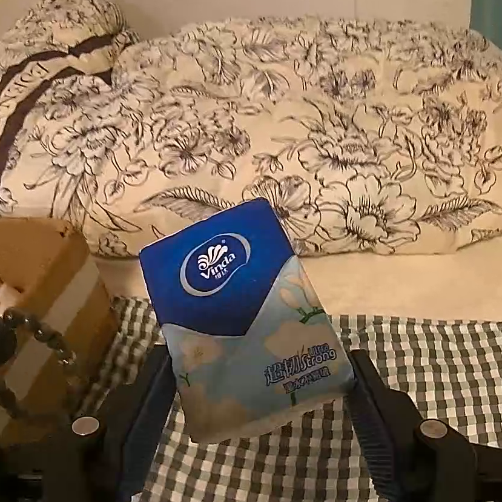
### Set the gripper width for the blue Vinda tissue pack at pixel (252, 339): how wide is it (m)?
Maybe 0.048 m.

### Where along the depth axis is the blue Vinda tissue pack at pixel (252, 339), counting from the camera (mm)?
It's 109 mm away.

